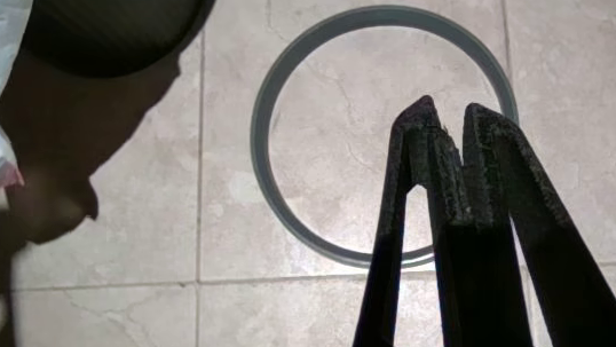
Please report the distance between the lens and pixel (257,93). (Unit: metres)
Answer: 0.713 m
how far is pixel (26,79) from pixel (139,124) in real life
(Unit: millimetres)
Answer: 126 mm
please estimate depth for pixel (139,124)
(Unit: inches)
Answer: 28.7 in
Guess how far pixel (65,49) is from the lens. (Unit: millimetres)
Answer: 671 mm
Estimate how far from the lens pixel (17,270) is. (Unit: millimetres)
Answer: 720 mm
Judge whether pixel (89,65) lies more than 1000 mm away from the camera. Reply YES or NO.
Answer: NO
